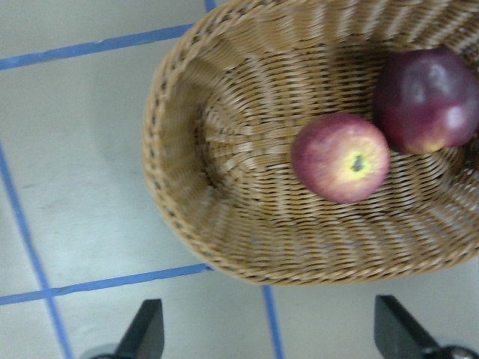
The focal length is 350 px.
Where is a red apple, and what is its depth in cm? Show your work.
Pixel: (340, 151)
Edge pixels: (302, 131), (381, 183)
Apparent size = √((381 - 302)² + (183 - 131)²) = 95 px
Real size ≈ 7.8 cm
Depth = focal length × real size / apparent size = 350 × 7.8 / 95 = 28.7 cm
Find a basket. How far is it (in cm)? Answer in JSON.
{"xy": [263, 66], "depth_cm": 31.8}
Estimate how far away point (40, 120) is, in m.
0.338
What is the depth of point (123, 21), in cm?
32.0
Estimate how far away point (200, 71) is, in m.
0.287
